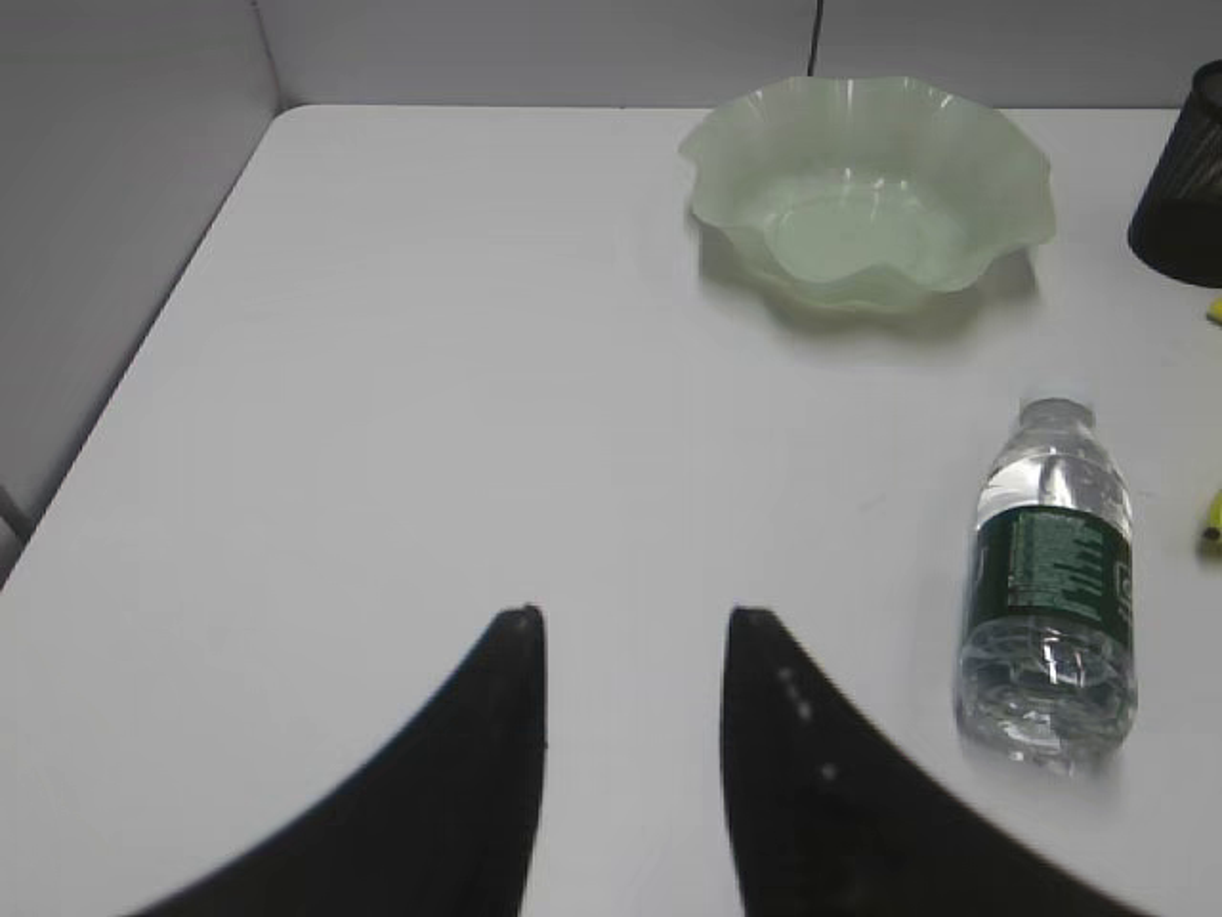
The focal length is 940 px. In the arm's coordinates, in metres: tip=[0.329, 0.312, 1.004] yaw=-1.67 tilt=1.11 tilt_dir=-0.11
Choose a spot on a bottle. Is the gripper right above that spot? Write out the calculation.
Bottle: at (1054, 585)
Where the gripper would land: below the image
Offset right in the image ≈ 0.164 m
Offset up in the image ≈ 0.138 m
Image right, in the arm's axes = (cos(yaw), sin(yaw)) = (cos(-1.67), sin(-1.67)) = (-0.099, -0.995)
Image up, in the arm's axes = (-sin(yaw), cos(yaw)) = (0.995, -0.099)
Move = offset right × image right + offset up × image up = 0.164 × (-0.099, -0.995) + 0.138 × (0.995, -0.099) = (0.121, -0.177) m
New position = tip + move = (0.329, 0.312) + (0.121, -0.177) = (0.450, 0.135) m
Distance to move = √(0.121² + (-0.177)²) = 0.214 m
Lined up (within 0.02 m)? 0.214 ≥ 0.02, so no
